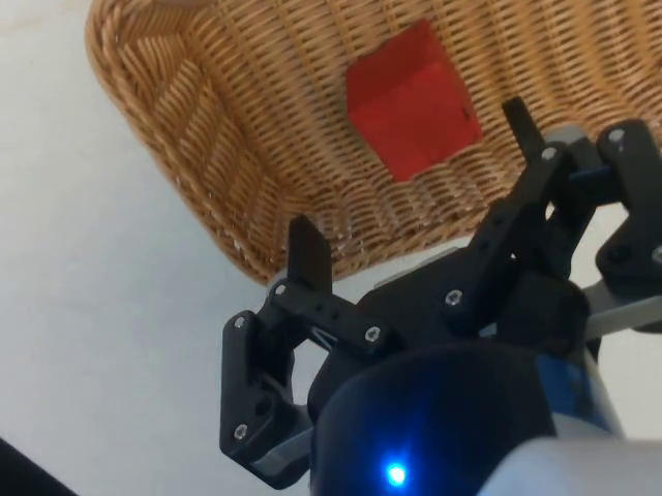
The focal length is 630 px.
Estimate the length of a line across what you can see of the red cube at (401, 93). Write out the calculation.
Actual span ≈ 7.0 cm
Endpoints: (376, 50), (442, 162)
Span in the image = √((442 - 376)² + (162 - 50)²) = 130 px
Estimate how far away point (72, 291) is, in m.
0.471
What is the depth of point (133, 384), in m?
0.543
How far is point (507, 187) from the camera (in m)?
0.351
